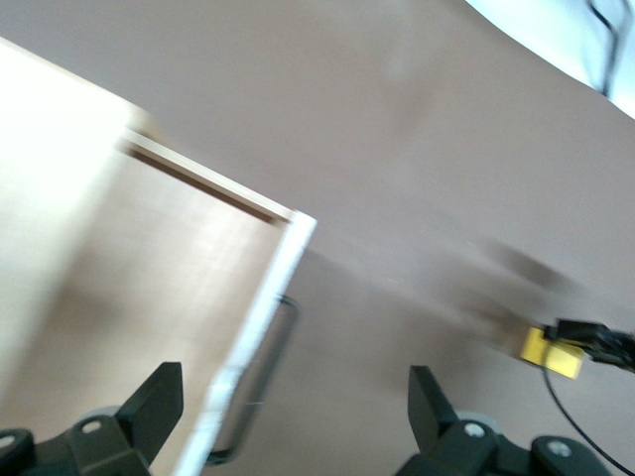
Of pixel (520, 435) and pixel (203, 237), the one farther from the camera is pixel (520, 435).
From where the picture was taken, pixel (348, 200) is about 21 in away.
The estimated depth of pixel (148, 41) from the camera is 19 in.
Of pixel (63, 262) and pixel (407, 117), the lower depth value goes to pixel (63, 262).
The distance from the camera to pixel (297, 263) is 20 in.
